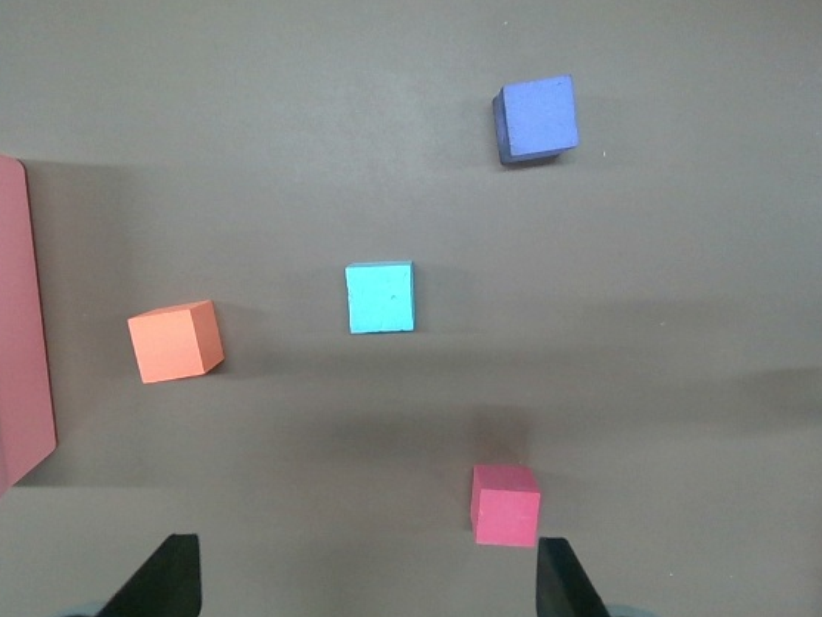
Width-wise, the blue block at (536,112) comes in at 6.8 cm.
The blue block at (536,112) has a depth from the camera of 48.2 cm.
